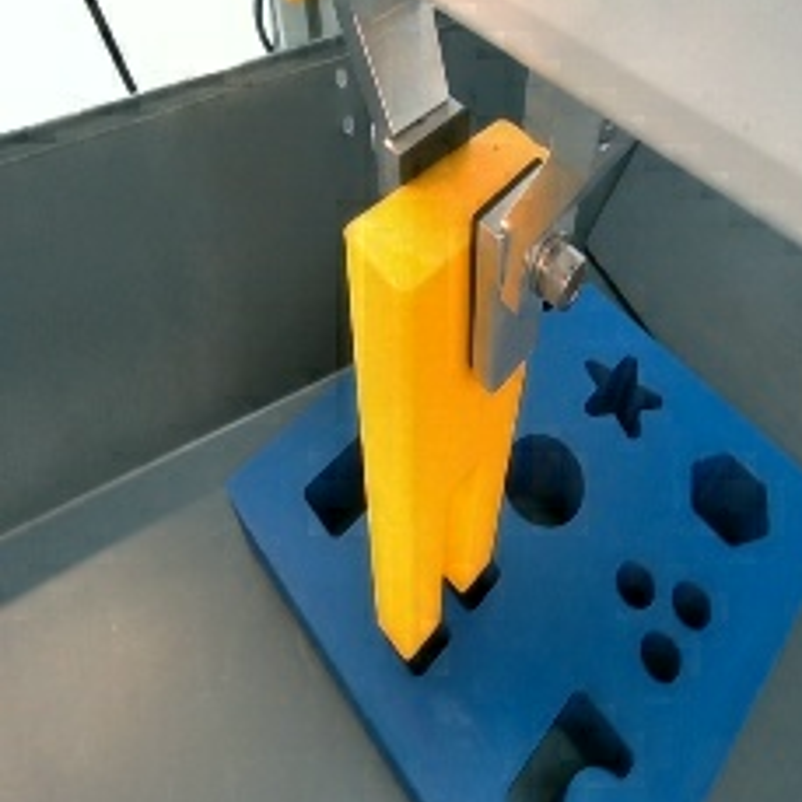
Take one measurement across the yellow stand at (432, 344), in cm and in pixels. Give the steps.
True size ≈ 15.7 cm
Endpoints: (408, 656), (447, 157)
Apparent size = √((447 - 408)² + (656 - 157)²) = 501 px
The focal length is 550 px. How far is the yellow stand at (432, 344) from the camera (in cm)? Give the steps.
Distance from the camera = focal length · true size / apparent size = 550 · 15.7 / 501 = 17.2 cm
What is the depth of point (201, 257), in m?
0.304
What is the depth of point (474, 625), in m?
0.249
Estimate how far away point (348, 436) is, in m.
0.292
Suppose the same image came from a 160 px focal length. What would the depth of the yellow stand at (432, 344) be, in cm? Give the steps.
Distance from the camera = focal length · true size / apparent size = 160 · 15.7 / 501 = 5.0 cm
